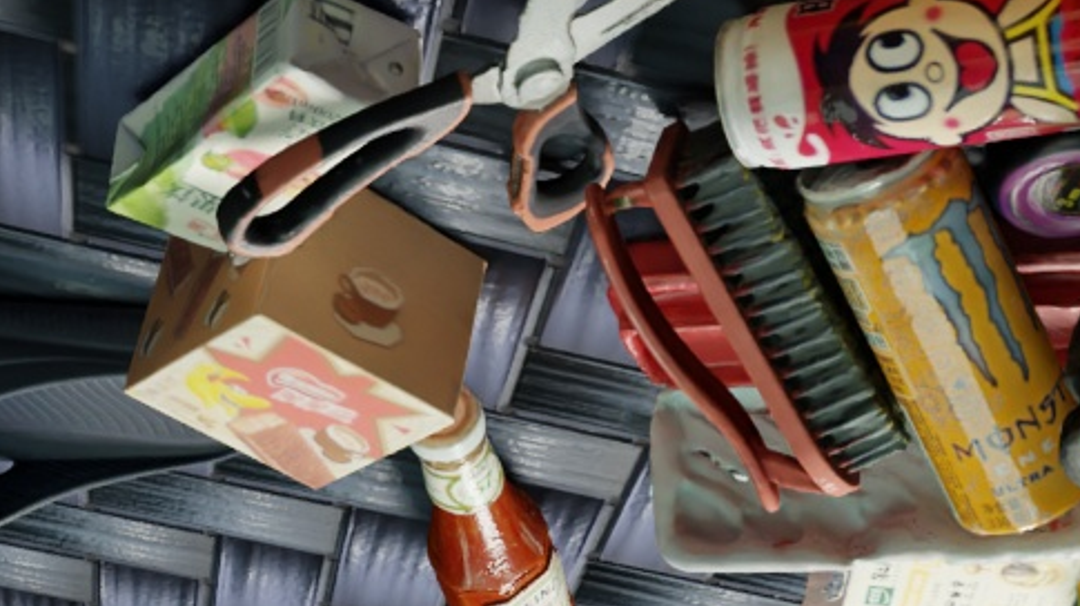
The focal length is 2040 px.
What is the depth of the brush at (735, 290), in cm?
72.3
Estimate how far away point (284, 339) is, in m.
0.755
